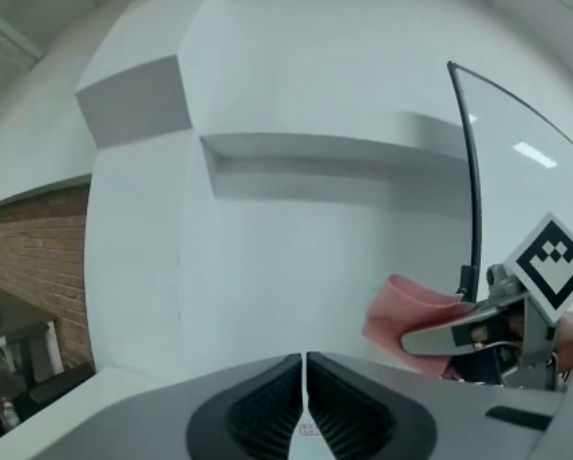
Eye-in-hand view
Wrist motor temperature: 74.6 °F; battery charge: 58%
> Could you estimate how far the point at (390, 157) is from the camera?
60.3cm
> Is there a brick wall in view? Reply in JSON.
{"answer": "yes"}
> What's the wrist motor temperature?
74.6 °F
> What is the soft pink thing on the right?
It looks like a pink cloth.
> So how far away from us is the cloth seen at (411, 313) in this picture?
16.9cm
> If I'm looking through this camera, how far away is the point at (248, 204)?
69.7cm
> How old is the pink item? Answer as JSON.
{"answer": "can't tell from the photo"}
